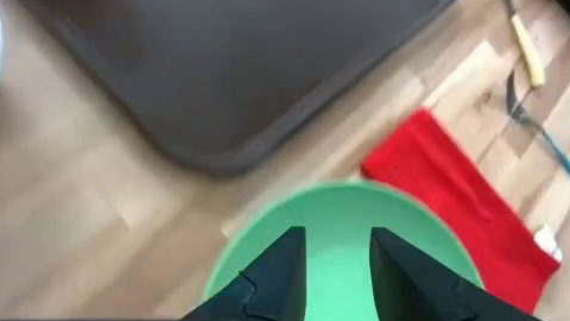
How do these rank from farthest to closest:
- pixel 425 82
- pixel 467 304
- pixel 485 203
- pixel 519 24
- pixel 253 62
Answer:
pixel 519 24 → pixel 425 82 → pixel 485 203 → pixel 253 62 → pixel 467 304

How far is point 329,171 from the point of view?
1.156 ft

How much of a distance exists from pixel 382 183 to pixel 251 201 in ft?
0.42

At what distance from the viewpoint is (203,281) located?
0.29m

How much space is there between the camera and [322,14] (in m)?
0.41

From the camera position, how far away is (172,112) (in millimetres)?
318

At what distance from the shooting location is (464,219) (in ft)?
1.24

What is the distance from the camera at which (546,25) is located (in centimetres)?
55.7

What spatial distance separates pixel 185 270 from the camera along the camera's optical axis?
0.28 m

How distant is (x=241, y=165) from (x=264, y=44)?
0.433 feet

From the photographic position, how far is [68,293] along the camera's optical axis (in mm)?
257

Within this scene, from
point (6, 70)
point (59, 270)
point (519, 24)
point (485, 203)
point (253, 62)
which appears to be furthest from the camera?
point (519, 24)

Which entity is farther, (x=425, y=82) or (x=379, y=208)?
(x=425, y=82)

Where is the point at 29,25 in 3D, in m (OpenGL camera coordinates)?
(-0.192, 0.101, -0.304)

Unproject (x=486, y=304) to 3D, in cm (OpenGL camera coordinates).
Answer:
(3.3, -2.4, -6.1)

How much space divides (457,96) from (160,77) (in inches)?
12.82

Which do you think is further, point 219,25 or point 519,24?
point 519,24

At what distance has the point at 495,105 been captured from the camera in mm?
461

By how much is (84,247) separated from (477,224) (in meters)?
0.35

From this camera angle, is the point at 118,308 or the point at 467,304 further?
the point at 118,308

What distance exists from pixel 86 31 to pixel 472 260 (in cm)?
39.8

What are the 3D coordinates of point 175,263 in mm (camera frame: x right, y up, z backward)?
(-80, -76, -284)

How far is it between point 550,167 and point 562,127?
0.241ft
